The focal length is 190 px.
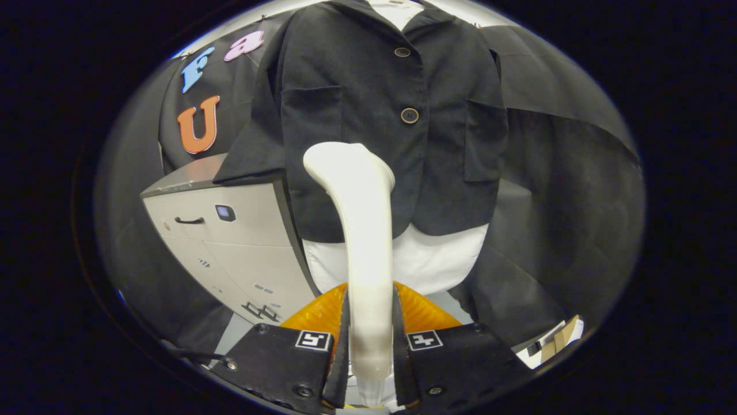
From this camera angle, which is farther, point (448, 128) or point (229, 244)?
point (229, 244)

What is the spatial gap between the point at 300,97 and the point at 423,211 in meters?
0.24

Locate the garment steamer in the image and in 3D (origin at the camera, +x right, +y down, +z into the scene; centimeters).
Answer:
[360, 230], at (-0.9, 1.6, 12.3)

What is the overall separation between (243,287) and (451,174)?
59.5 centimetres

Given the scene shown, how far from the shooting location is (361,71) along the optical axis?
0.17 m

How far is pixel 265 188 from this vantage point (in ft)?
0.79

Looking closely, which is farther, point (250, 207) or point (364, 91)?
point (250, 207)

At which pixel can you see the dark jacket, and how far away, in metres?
[397,127], 0.204 metres

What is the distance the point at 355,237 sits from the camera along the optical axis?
0.400 feet

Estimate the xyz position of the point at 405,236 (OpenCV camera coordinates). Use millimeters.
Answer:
(45, 43, 264)

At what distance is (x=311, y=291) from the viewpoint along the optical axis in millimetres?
410

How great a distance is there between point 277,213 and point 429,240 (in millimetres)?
246

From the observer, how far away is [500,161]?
239 millimetres

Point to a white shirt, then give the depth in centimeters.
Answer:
(426, 259), 28.3 centimeters

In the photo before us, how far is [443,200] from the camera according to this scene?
248mm

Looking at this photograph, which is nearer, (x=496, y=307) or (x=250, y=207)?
(x=250, y=207)

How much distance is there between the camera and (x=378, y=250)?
12.0 cm

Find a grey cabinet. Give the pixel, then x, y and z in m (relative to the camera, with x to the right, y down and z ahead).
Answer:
[230, 230], at (-0.275, 0.046, 0.275)

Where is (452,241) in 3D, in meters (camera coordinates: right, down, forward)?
(0.129, 0.059, 0.279)

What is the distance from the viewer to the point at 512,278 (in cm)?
70.0

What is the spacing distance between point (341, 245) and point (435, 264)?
16.4 centimetres
